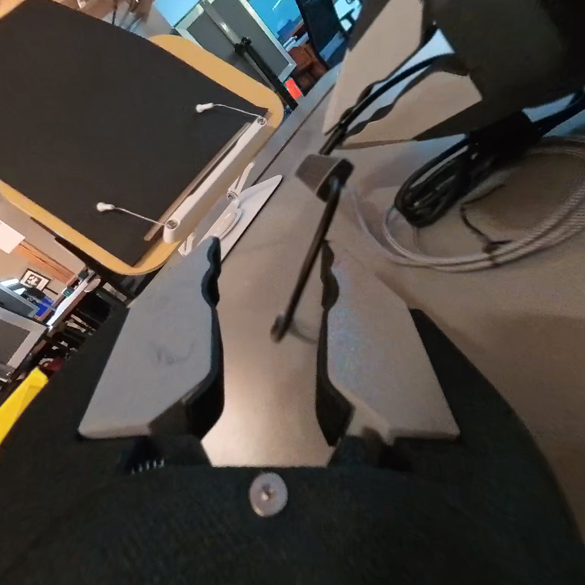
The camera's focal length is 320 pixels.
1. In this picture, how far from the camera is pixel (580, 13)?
11.2 centimetres
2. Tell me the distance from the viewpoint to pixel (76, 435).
6.1 centimetres
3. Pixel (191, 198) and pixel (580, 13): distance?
33.8 centimetres
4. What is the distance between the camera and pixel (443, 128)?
17.5 centimetres
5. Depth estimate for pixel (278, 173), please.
54.4 centimetres
